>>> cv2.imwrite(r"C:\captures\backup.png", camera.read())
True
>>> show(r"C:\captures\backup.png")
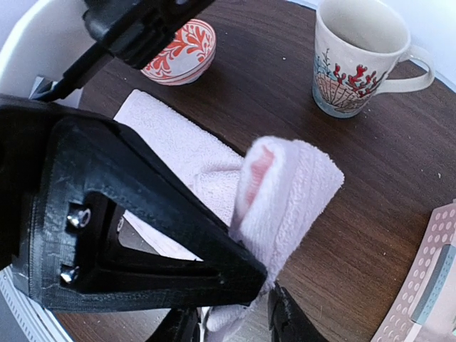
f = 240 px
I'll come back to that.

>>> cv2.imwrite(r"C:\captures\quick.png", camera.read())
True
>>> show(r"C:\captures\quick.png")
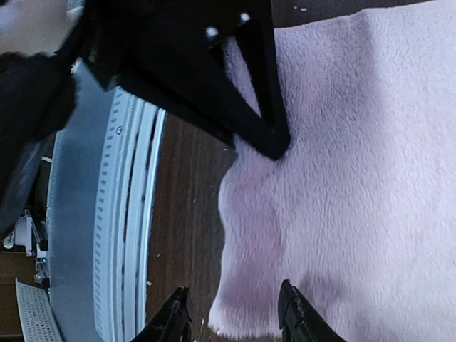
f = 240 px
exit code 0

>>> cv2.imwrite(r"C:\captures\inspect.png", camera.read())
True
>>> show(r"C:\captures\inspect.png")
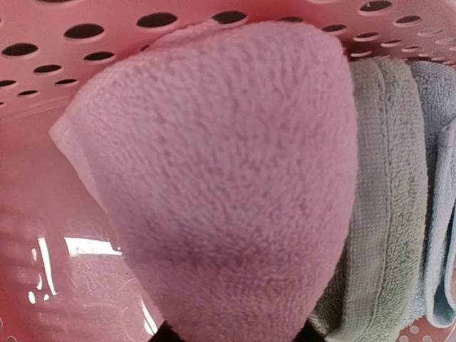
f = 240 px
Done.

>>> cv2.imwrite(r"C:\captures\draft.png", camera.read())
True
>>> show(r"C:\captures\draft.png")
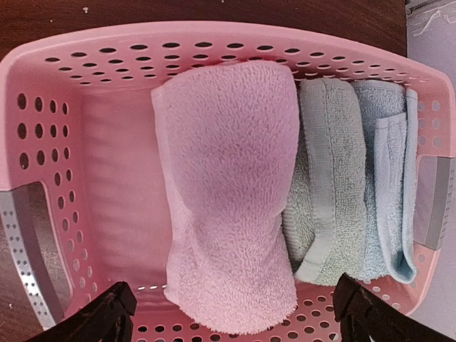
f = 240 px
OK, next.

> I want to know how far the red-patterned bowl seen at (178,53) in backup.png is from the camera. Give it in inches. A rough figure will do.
About 13 inches.
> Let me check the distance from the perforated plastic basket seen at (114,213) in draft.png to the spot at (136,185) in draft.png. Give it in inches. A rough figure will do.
About 1 inch.
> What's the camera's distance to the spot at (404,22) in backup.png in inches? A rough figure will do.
About 6 inches.
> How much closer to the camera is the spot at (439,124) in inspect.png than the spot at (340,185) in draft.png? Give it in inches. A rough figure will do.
3 inches.
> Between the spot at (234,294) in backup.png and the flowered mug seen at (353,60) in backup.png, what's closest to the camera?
The spot at (234,294) in backup.png.
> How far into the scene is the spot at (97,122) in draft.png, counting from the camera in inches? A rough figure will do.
About 6 inches.
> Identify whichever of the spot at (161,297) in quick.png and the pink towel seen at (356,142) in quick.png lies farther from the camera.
The spot at (161,297) in quick.png.
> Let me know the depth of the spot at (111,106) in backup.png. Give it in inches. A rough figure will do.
About 14 inches.
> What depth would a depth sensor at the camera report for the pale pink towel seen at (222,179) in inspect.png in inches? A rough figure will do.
About 2 inches.
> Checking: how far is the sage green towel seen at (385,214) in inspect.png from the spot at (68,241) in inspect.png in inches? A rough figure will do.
About 5 inches.
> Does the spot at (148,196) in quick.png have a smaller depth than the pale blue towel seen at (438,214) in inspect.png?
No.
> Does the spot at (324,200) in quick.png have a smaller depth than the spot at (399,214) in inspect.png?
No.
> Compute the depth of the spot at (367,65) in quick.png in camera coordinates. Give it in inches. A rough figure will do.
About 4 inches.
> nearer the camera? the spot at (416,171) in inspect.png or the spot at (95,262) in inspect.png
The spot at (416,171) in inspect.png.
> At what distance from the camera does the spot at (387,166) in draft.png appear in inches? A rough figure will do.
About 6 inches.
